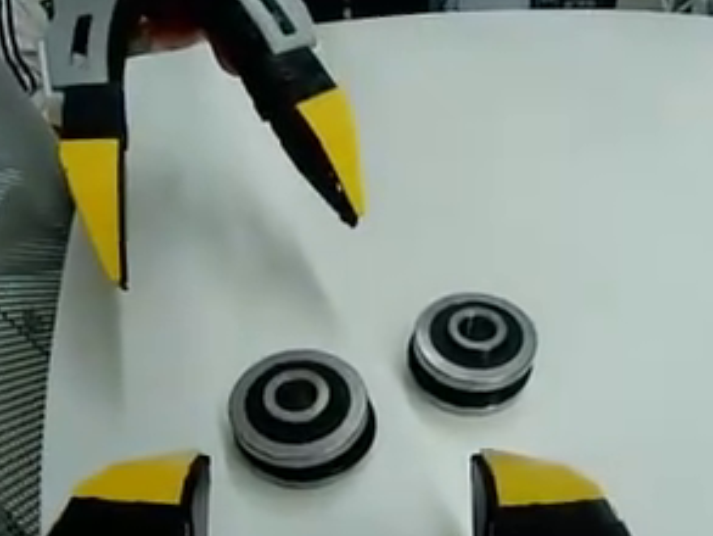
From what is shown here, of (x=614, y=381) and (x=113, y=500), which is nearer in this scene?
(x=113, y=500)

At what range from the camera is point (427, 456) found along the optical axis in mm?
155

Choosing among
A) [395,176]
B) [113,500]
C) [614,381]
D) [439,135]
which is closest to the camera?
[113,500]

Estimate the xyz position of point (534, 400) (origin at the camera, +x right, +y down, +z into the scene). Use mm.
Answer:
(62, 47, 169)

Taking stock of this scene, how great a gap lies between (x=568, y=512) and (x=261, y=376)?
10.6 centimetres

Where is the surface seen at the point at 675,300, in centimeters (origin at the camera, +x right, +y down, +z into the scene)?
(14.4, 1.8, 20.2)

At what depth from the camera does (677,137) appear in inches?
13.23

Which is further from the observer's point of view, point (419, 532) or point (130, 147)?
point (130, 147)

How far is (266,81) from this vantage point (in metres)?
0.183

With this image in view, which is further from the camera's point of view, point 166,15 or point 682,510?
point 166,15

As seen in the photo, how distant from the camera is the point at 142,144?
34.6 centimetres

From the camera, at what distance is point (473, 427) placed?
163 mm

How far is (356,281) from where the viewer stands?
22.3cm

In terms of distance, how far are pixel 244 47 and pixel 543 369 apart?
17.0cm

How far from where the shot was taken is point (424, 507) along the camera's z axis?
0.462ft

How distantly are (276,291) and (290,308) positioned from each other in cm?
1.3

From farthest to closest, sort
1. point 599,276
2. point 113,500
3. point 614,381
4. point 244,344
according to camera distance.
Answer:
point 599,276, point 244,344, point 614,381, point 113,500

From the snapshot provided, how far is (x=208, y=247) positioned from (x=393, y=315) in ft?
0.329

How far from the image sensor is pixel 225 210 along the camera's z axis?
273mm

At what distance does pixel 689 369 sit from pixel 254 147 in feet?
0.938

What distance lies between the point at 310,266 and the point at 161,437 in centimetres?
10.3

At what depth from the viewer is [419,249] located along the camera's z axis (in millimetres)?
240

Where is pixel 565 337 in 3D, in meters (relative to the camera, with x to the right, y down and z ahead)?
(0.083, 0.029, 0.192)
